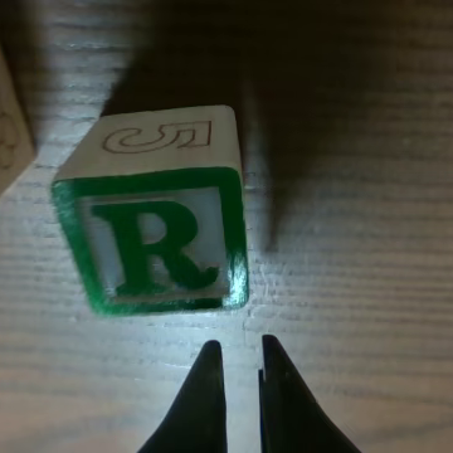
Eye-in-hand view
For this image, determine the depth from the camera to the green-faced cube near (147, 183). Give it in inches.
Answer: Estimated at 2.4 in.
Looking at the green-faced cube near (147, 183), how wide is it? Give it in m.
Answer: Best guess: 0.028 m.
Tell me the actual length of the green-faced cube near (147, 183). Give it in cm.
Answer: Around 3.9 cm long.
